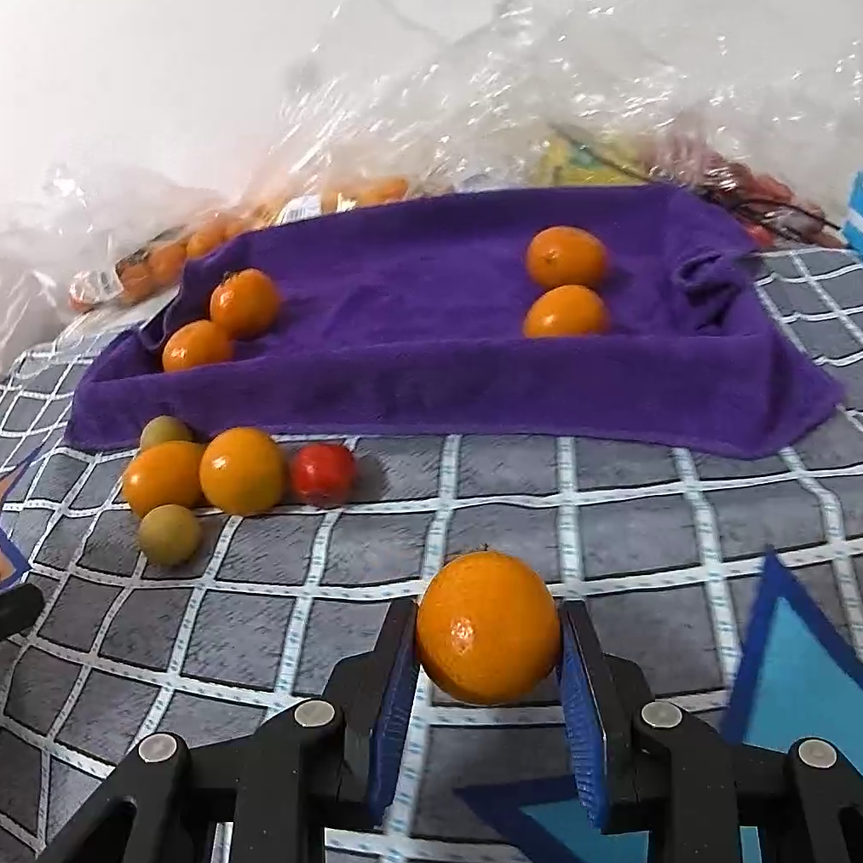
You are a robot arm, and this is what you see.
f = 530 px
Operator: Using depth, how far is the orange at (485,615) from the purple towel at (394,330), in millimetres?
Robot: 200 mm
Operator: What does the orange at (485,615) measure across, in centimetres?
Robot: 2.9 cm
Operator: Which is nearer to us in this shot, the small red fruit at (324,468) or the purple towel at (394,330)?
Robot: The small red fruit
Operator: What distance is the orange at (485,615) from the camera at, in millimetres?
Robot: 101 mm
